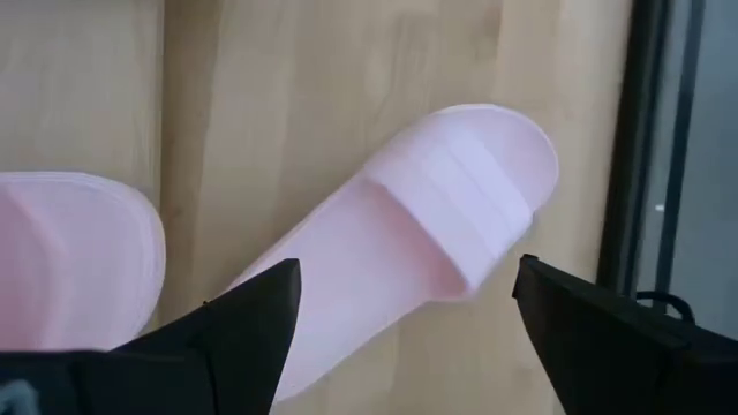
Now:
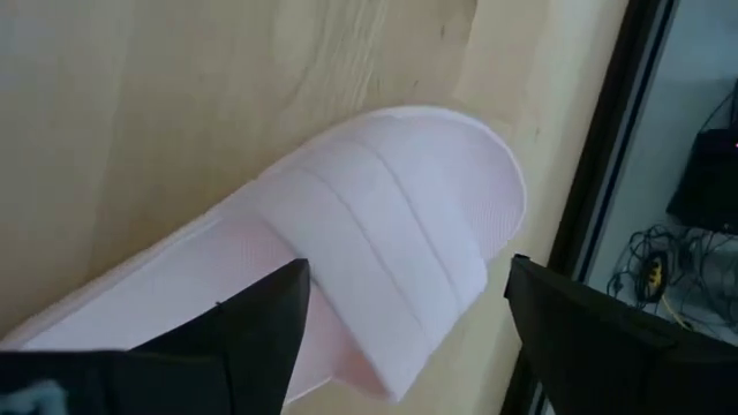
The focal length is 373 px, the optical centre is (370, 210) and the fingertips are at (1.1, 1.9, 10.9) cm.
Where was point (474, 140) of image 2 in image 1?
[511, 123]
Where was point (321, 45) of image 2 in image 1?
[394, 80]
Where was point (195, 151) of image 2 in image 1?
[327, 155]
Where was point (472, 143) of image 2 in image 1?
[509, 126]
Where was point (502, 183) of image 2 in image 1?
[540, 152]
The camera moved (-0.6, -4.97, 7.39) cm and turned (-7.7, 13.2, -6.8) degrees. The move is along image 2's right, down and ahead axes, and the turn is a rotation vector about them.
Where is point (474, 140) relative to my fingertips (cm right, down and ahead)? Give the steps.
In image 1: (511, 123)
Lens distortion: small
Corrected for the turn = (511, 123) rotated by (7.7, -13.2, 6.8) degrees = (434, 87)
Shift in y = 87 - 140 = -53 px
Pixels from centre = 87 - 210 = -123 px
Depth = (focal length * move down - pixels from centre * move ahead) / shift = (373 * (-4.97) - (-123) * 7.39) / (-53) = (-1853.81 - (-908.97)) / (-53) = -944.84 / (-53) = 17.8 cm
Right of the camera = (x - centre x) * depth / focal length = (474 - 370) * 17.8 / 373 = 5.0 cm
Down from the camera = (y - centre y) * depth / focal length = (140 - 210) * 17.8 / 373 = -3.3 cm
From the fingertips = (right, down, depth) - fingertips = (5.0, -3.3, 17.8) - (1.1, 1.9, 10.9) = (3.9, -5.2, 6.9) cm
Between the fingers? no
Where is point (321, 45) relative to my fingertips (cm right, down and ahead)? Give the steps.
In image 1: (394, 80)
Lens distortion: small
Corrected for the turn = (394, 80) rotated by (7.7, -13.2, 6.8) degrees = (326, 18)
Shift in y = 18 - 45 = -27 px
Pixels from centre = 18 - 210 = -192 px
Depth = (focal length * move down - pixels from centre * move ahead) / shift = (373 * (-4.97) - (-192) * 7.39) / (-27) = (-1853.81 - (-1418.88)) / (-27) = -434.93 / (-27) = 16.1 cm
Right of the camera = (x - centre x) * depth / focal length = (321 - 370) * 16.1 / 373 = -2.1 cm
Down from the camera = (y - centre y) * depth / focal length = (45 - 210) * 16.1 / 373 = -7.1 cm
From the fingertips = (right, down, depth) - fingertips = (-2.1, -7.1, 16.1) - (1.1, 1.9, 10.9) = (-3.2, -9.0, 5.2) cm
Between the fingers? no
